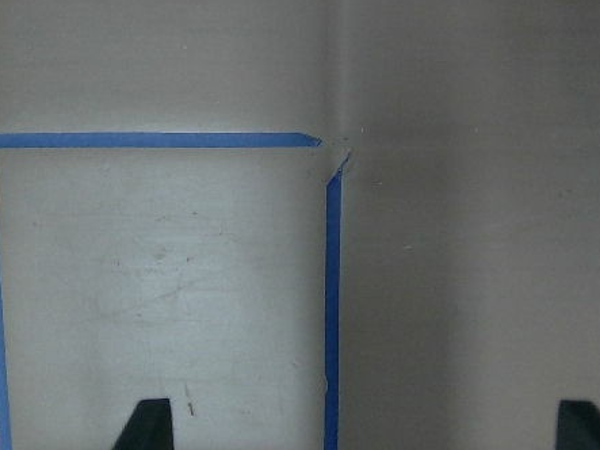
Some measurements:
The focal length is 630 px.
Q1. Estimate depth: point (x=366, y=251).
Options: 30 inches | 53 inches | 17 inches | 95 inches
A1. 17 inches

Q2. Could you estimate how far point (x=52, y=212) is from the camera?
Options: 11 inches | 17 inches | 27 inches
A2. 17 inches

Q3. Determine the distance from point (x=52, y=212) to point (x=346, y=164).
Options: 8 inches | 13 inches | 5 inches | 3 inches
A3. 8 inches

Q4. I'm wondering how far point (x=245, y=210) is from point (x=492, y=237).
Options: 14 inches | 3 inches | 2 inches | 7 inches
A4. 7 inches

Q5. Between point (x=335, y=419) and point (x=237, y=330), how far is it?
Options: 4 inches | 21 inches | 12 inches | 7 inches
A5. 4 inches

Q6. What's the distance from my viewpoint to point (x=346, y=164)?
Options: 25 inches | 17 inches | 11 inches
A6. 17 inches

